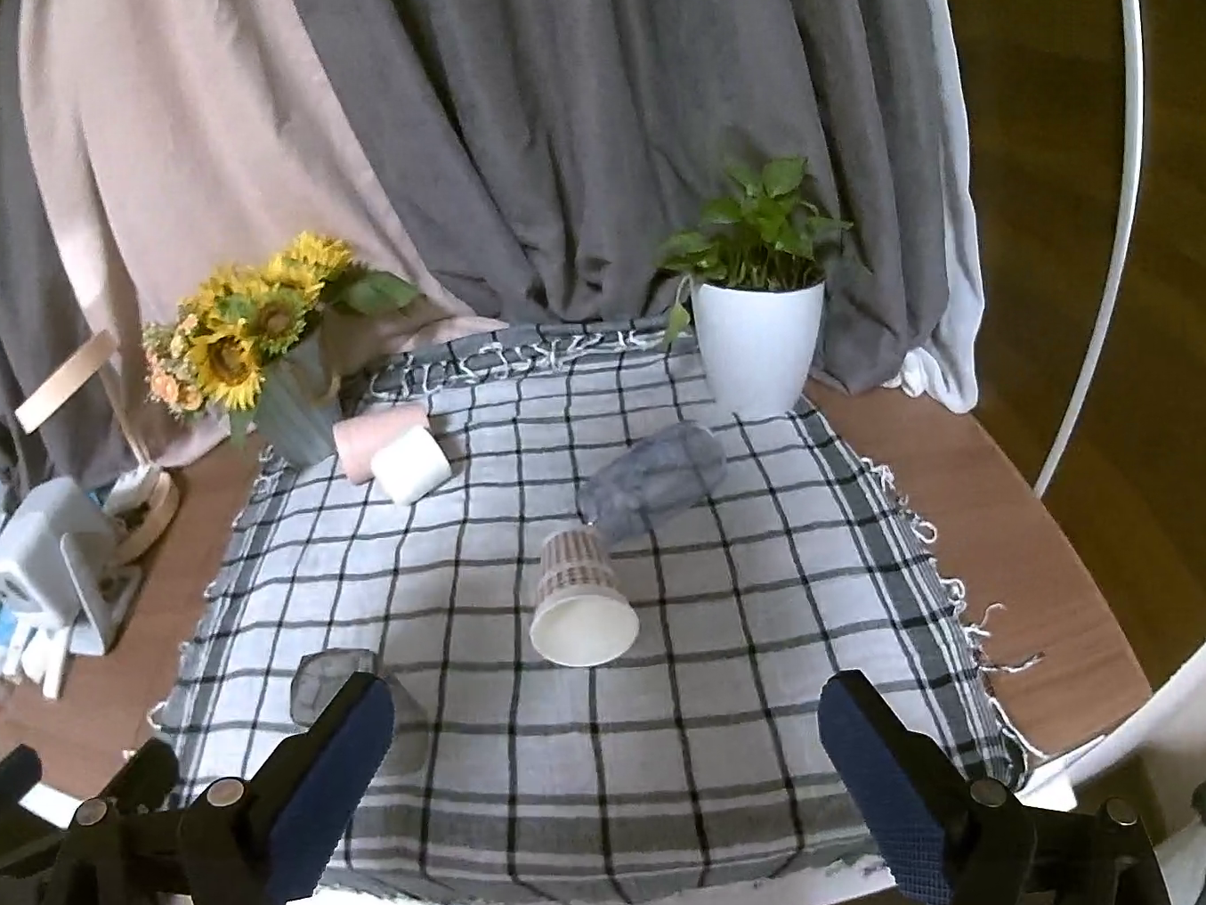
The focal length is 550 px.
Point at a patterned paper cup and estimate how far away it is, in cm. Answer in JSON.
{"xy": [585, 623], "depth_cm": 36.6}
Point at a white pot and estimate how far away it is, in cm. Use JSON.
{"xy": [757, 338], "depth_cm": 49.7}
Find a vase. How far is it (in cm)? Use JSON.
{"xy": [297, 410], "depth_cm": 56.8}
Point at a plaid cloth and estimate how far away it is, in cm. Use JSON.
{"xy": [659, 772], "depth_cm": 32.7}
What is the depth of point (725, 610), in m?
0.410
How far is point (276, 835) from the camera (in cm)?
6.1
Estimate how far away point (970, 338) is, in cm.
49.6
